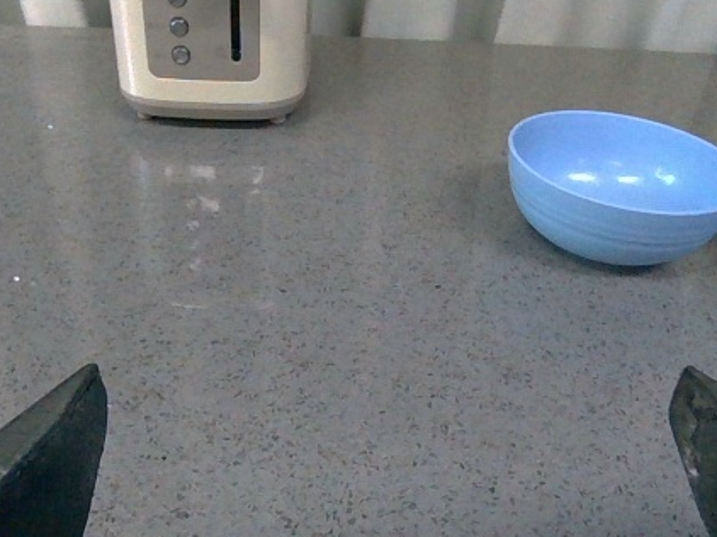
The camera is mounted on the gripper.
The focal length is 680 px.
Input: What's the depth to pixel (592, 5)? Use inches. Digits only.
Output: 30.5
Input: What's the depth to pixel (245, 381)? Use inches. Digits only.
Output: 12.1
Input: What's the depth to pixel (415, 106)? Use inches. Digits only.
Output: 23.9
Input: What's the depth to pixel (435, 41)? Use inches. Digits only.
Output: 30.6
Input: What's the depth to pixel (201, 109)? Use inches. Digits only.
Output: 20.4
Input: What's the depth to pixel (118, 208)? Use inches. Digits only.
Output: 16.8
